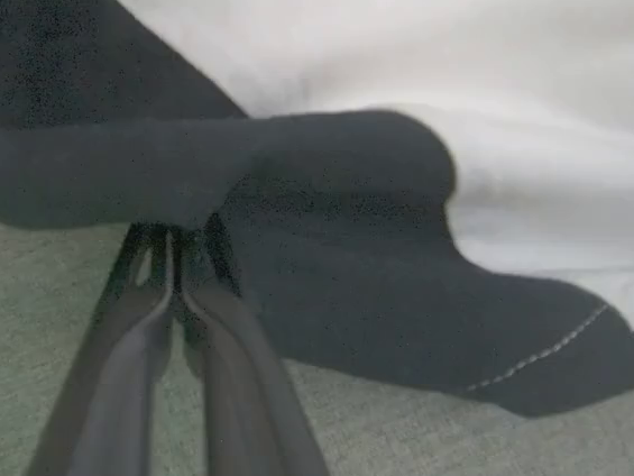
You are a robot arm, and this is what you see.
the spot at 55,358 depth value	12.2 cm
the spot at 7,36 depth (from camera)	13.1 cm
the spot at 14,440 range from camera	11.7 cm
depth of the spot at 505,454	16.1 cm
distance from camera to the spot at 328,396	14.3 cm
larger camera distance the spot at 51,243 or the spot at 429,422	The spot at 429,422
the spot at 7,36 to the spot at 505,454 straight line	17.0 cm
